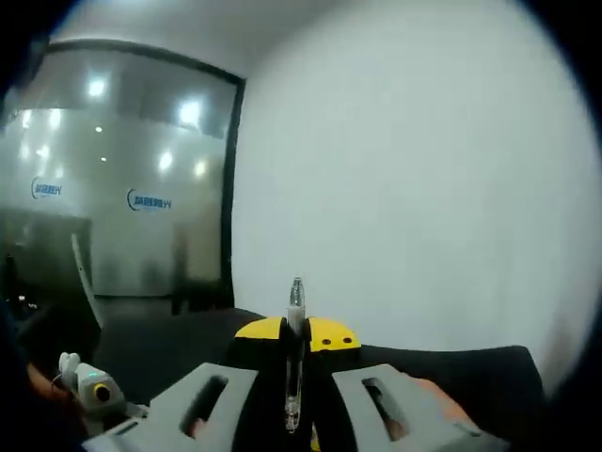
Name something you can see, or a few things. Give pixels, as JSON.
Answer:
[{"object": "clear pen", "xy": [295, 358]}]

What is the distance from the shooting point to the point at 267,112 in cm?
90.0

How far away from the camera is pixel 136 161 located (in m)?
0.688

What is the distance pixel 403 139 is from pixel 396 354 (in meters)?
0.568

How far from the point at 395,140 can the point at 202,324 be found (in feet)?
2.990

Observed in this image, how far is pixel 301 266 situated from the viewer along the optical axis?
2.214 feet

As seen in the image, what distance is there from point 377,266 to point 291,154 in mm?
523

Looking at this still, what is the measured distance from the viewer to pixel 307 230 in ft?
2.190

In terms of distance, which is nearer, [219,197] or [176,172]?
[176,172]

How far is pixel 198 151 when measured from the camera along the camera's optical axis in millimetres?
954

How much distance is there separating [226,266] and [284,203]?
0.523 metres

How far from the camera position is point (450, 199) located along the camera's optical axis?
367 millimetres

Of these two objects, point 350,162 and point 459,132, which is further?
point 350,162

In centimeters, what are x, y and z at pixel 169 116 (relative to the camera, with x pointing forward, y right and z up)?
(81.0, -72.7, 61.6)

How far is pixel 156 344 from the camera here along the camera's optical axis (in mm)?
404

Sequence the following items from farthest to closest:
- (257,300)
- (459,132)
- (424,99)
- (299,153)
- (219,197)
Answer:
(219,197), (257,300), (299,153), (424,99), (459,132)

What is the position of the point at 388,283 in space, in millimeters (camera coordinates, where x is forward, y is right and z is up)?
(465, 230, -149)

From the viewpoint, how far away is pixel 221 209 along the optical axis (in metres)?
1.051
